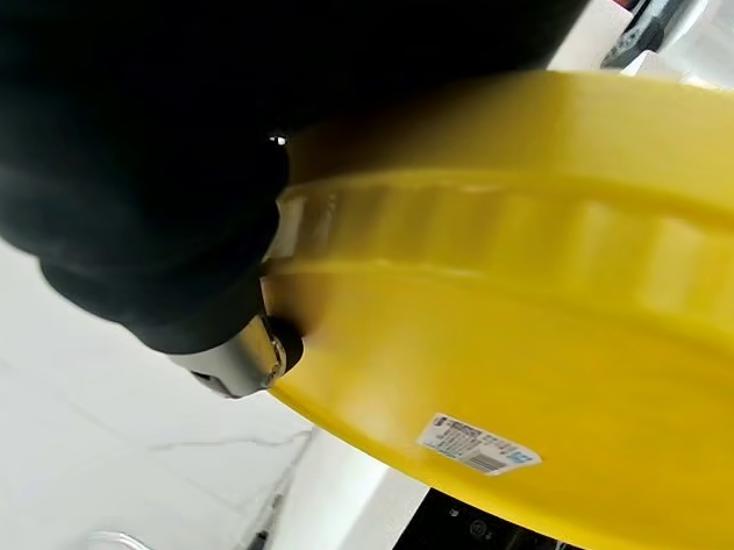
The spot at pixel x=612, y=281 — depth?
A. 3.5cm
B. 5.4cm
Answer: B
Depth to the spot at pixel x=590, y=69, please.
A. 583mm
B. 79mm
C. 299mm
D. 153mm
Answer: A
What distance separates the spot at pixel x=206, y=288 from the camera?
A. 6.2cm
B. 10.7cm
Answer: A
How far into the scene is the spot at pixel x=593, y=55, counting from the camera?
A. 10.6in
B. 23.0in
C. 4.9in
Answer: B
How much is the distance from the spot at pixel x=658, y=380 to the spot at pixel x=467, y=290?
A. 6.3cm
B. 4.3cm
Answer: B
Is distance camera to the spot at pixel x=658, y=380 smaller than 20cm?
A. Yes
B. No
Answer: A
